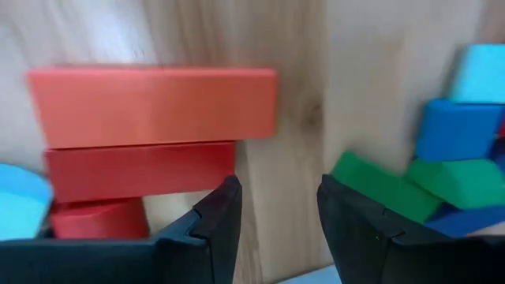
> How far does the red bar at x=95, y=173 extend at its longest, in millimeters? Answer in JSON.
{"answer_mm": 72}
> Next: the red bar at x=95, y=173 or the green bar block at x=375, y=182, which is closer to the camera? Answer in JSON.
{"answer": "red bar"}
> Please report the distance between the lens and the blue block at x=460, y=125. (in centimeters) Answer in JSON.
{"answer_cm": 13.1}
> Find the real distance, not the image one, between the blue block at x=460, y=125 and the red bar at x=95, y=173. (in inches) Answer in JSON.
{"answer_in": 6.9}
